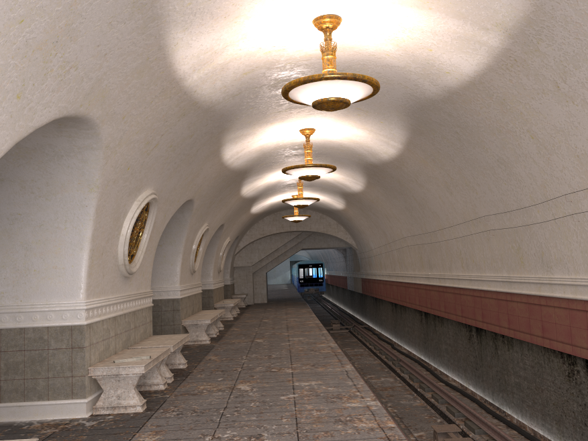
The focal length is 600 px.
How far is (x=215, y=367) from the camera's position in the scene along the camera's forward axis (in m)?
9.31

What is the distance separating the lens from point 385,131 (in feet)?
33.1

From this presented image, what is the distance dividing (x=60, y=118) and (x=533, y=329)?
6.60 meters

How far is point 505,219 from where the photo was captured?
28.5ft

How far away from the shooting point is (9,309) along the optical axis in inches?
254

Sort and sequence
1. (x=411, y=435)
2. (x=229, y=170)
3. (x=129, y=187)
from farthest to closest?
(x=229, y=170), (x=411, y=435), (x=129, y=187)

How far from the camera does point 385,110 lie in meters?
9.02

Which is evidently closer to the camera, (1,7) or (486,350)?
(1,7)

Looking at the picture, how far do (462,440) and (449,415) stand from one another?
7.23 feet

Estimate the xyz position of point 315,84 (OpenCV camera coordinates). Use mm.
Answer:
(210, -1304, 5708)

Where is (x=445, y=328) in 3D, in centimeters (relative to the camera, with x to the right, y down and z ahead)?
(334, 238, 1310)

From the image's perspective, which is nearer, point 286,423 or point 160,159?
point 286,423

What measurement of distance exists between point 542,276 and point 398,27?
386cm

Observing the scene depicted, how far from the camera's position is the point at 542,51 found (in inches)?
212

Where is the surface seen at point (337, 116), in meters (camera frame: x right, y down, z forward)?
(0.73, -1.74, 9.95)

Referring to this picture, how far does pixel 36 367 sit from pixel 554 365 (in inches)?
250

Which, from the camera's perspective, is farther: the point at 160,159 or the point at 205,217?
the point at 205,217

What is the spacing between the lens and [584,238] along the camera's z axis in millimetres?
6590

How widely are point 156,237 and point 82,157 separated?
385 cm

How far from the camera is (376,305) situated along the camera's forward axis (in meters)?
22.8

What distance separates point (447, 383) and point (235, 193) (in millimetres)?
6686

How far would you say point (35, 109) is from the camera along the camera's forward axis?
169 inches

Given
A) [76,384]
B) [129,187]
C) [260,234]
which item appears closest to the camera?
[76,384]
